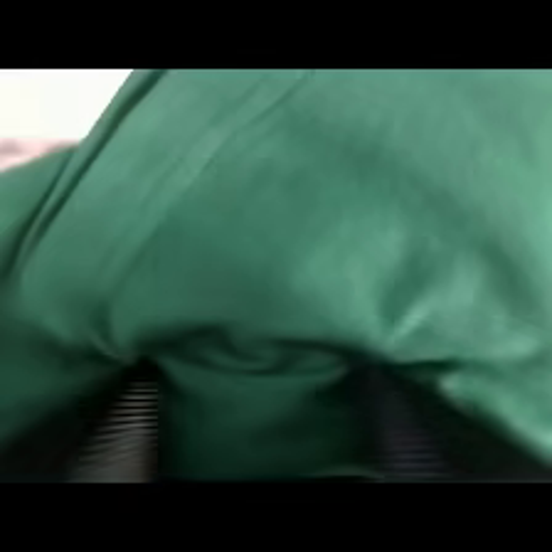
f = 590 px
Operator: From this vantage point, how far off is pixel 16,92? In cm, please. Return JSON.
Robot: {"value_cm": 18.2}
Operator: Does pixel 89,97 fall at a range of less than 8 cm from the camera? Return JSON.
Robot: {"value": false}
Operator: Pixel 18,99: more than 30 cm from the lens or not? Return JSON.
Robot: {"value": false}
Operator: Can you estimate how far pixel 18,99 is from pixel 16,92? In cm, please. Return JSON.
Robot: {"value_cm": 0.2}
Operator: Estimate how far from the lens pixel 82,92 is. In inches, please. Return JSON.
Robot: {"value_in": 7.3}
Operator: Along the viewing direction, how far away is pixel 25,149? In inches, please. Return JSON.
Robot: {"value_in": 7.6}
